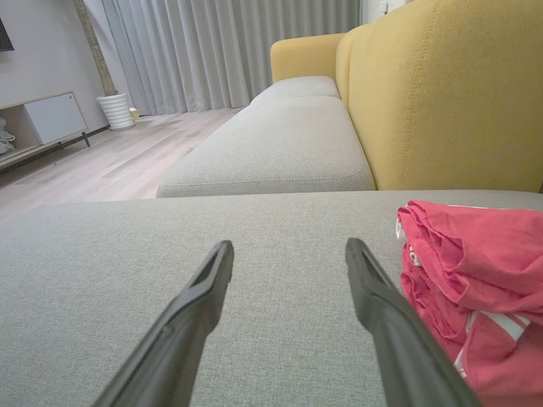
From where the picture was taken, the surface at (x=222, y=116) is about 3.4 m away.
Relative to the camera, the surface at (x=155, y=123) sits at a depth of 3.5 m.
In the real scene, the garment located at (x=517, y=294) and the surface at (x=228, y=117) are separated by 3.4 m, point to point.
